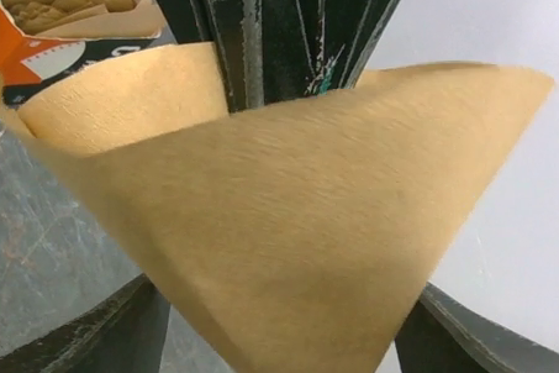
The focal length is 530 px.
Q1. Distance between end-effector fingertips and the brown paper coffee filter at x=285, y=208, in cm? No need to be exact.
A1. 6 centimeters

